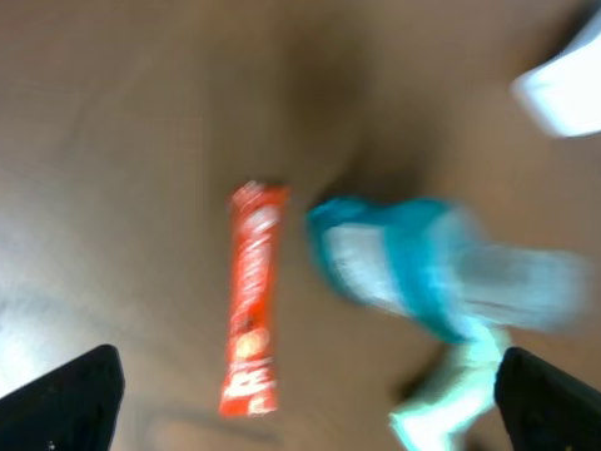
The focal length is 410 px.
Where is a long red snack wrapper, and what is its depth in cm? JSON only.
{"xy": [258, 199], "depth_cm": 28.4}
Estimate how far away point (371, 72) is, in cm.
32.2
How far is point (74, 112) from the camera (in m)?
0.241
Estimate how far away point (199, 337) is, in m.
0.275
